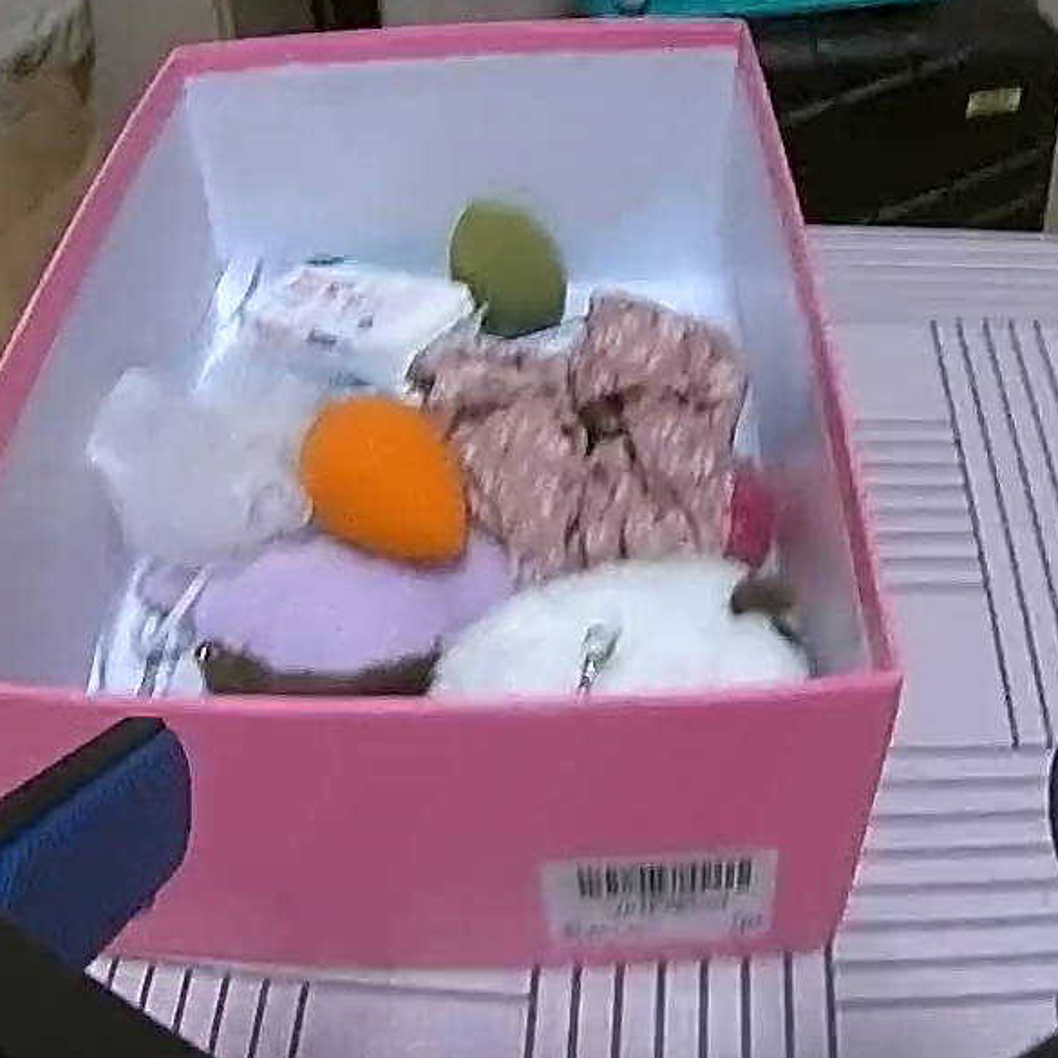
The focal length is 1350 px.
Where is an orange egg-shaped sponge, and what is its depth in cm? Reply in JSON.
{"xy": [384, 487], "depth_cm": 34.2}
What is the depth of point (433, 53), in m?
0.45
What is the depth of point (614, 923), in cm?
28.3
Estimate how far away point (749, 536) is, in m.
0.36
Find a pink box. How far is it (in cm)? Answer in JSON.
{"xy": [404, 831], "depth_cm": 25.9}
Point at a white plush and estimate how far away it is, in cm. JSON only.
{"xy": [655, 626], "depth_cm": 29.5}
